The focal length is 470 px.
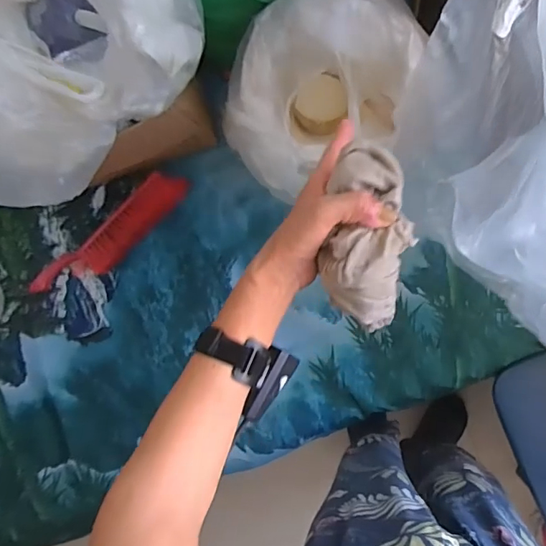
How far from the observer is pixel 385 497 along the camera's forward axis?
1.801ft

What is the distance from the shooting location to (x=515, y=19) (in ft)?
1.294

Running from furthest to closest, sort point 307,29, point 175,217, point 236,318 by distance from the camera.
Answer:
1. point 175,217
2. point 307,29
3. point 236,318

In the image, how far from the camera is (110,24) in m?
0.674

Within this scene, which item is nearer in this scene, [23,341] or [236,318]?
[236,318]

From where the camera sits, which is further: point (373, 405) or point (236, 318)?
point (373, 405)

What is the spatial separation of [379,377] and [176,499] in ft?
2.133

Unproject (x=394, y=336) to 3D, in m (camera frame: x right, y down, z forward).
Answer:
(0.247, 0.131, 0.913)

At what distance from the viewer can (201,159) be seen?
3.375ft

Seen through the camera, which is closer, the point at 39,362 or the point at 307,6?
the point at 307,6

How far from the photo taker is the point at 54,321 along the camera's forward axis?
1073mm

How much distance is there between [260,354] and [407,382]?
1.938 feet

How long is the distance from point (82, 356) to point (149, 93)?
576 millimetres

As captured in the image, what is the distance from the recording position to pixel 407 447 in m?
1.255

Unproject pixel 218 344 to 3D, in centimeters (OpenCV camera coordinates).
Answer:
(-4.0, 5.7, 36.9)

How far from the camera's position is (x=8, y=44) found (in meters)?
0.706

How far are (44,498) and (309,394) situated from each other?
0.598 m

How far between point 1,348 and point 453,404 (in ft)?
3.621

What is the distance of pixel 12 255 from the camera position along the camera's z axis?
1.135 meters

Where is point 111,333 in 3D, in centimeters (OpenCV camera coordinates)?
(-34.0, 13.8, 105.0)

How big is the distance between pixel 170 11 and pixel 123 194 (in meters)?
0.436

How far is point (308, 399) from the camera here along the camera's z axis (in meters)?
0.928

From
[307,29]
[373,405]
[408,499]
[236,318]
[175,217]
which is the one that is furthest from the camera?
[175,217]
